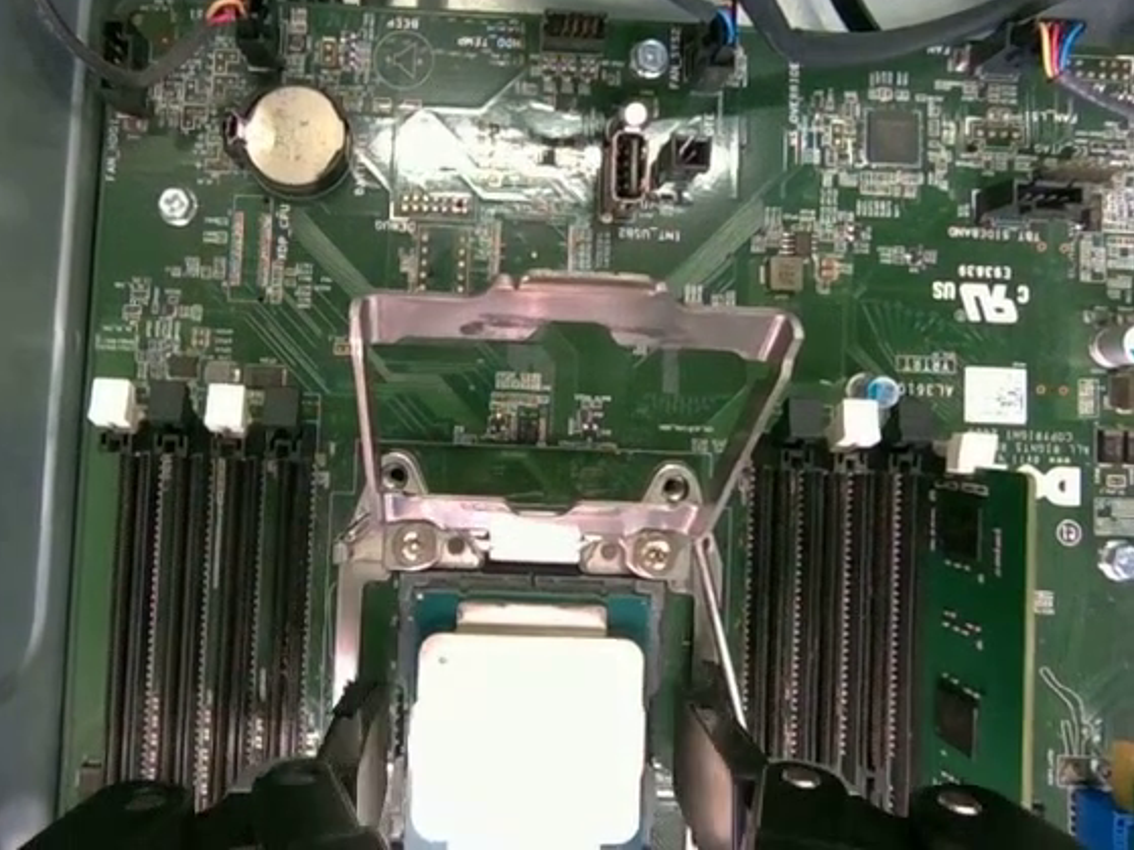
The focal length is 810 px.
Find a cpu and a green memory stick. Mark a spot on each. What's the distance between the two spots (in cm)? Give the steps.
Cpu: pixel (528, 717), depth ≈ 14.8 cm
Green memory stick: pixel (974, 648), depth ≈ 14.1 cm
Offset across the image ≈ 8.0 cm
Depth offset = 14.8 − 14.1 = 0.7 cm
Straight-line distance = √(offset across the image² + depth offset²) = √(8.0² + 0.7²) = 8.0 cm
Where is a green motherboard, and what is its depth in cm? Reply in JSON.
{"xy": [449, 222], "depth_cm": 16.3}
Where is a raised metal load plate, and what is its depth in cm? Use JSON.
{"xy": [569, 311], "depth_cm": 16.3}
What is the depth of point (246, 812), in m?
0.098
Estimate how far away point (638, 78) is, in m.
0.166
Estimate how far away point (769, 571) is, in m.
0.159
